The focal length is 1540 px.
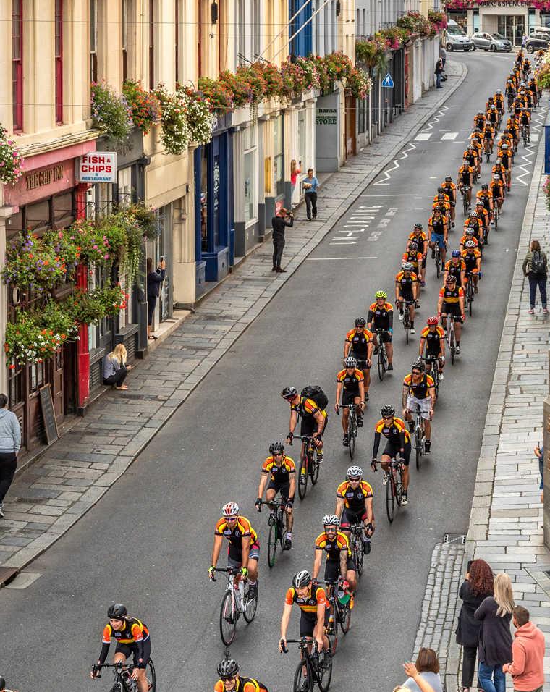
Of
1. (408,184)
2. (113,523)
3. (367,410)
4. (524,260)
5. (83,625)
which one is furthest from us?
(408,184)

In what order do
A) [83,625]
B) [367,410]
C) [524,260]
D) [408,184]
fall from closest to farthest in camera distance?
[83,625] < [367,410] < [524,260] < [408,184]

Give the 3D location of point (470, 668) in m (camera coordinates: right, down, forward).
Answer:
(2.03, 3.35, 15.86)

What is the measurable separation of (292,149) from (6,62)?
2856cm

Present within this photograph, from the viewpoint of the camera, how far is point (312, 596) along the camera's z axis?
51.7ft

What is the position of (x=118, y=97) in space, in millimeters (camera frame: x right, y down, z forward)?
(-3008, -4777, 29716)

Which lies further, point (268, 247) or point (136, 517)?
point (268, 247)

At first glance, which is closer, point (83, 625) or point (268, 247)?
point (83, 625)

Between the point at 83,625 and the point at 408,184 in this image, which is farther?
the point at 408,184

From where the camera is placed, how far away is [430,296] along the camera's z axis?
125 feet

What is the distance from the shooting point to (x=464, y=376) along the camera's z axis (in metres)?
30.6

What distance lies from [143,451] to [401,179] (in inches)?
1331

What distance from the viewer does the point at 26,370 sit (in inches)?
994

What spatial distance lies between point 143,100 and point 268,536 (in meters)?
12.2

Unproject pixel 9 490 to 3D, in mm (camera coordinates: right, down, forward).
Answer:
(-4071, 2218, 23703)

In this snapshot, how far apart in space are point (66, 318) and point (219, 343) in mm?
9279

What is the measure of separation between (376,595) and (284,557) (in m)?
1.83

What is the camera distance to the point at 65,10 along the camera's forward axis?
88.2ft

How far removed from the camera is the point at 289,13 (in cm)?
5043

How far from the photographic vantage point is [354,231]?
47.4 meters

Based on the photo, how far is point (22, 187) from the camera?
24476 mm

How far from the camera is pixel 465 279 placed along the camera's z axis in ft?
115

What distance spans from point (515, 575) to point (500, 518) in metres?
2.34
